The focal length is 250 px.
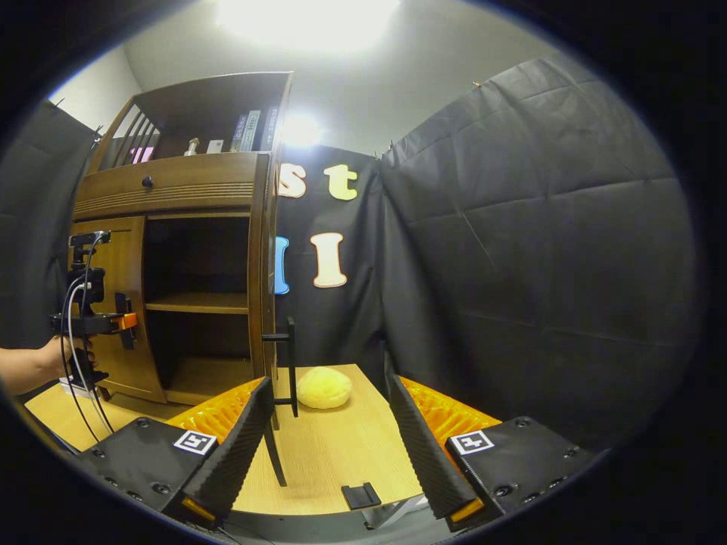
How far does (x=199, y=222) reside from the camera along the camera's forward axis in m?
0.499

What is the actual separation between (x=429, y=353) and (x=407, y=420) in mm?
866

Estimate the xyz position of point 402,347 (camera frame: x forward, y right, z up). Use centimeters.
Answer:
(100.7, 17.7, -37.0)

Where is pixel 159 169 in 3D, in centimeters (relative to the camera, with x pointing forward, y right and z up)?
(34.4, -43.2, 26.4)

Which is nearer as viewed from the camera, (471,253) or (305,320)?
(471,253)

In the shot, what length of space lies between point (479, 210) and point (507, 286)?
10.61 inches

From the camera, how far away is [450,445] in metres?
0.065

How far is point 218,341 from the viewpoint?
30.04 inches

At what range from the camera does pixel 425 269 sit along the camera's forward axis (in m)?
0.952

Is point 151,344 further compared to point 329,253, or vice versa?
point 329,253

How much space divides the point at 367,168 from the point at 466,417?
1574mm

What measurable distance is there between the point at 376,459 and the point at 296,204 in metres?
1.243

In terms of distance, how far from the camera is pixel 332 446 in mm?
435

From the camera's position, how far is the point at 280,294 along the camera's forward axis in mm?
1132

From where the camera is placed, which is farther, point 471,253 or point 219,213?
point 471,253

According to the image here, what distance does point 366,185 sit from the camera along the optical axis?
1.404 meters

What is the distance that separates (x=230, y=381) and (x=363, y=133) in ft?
5.770

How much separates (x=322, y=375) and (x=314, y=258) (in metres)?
0.717

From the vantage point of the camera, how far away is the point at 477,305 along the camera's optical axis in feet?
2.275

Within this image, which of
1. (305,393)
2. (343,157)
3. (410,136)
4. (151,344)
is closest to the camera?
(151,344)

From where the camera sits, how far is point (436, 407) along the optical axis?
10.4cm

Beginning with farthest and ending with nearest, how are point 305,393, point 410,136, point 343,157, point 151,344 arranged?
point 343,157, point 410,136, point 305,393, point 151,344

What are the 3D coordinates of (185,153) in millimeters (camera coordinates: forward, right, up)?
(559, -575, 468)
